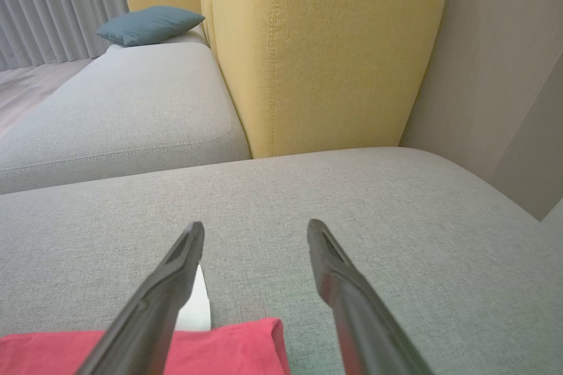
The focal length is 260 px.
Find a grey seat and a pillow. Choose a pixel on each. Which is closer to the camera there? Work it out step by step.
Grey seat: pixel (138, 117), depth ≈ 54.7 cm
Pillow: pixel (141, 27), depth ≈ 129.1 cm
Depths: 54.7 < 129.1
Closer: grey seat
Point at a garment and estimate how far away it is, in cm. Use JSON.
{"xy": [241, 348], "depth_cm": 16.7}
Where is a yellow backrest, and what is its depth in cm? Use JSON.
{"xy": [324, 59], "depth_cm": 39.4}
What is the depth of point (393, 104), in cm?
46.5
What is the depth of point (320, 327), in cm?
18.3
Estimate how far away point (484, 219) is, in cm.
26.9
